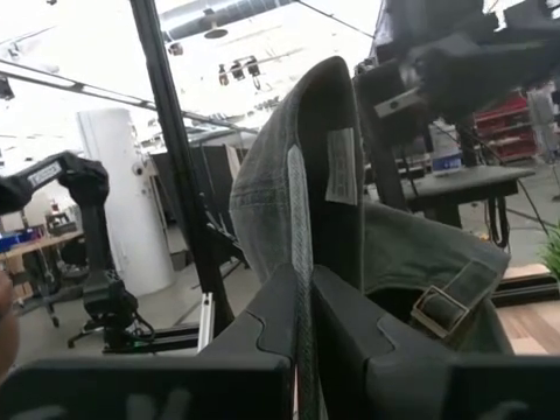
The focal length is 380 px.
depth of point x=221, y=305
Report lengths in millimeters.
732mm

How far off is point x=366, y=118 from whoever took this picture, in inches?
11.7in

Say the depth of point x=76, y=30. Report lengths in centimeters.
341.7cm

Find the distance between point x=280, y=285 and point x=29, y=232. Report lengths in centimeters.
419.2cm

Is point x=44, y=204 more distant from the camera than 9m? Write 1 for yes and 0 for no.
0

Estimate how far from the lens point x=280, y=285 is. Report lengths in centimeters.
8.8cm

